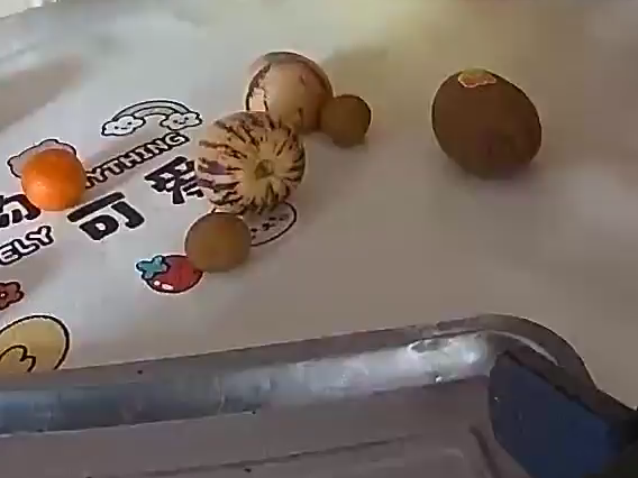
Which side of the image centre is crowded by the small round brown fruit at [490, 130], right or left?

Right.

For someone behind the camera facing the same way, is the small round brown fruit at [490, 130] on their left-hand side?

No.

